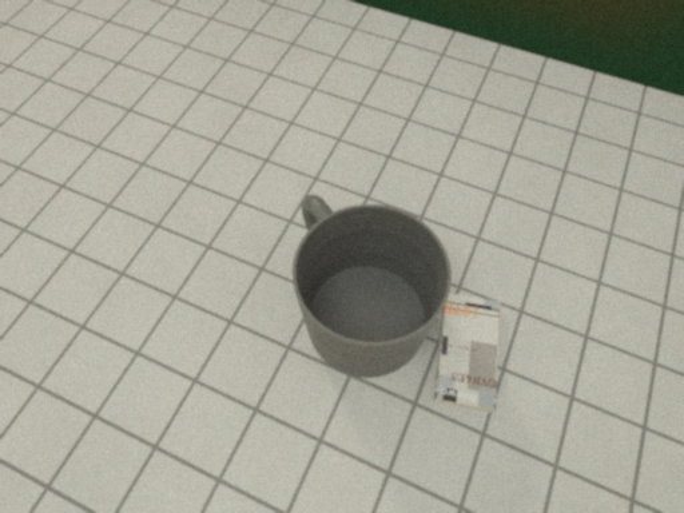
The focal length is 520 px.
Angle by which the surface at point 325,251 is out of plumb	3°
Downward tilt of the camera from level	61°
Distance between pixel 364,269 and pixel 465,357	8.0 cm
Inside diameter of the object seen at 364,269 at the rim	7.4 cm
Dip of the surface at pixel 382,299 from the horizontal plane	0°
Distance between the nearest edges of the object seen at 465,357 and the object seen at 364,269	0.8 cm
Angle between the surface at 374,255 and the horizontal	87°
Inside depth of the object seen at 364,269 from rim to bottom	6.0 cm
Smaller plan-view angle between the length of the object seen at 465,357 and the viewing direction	11°
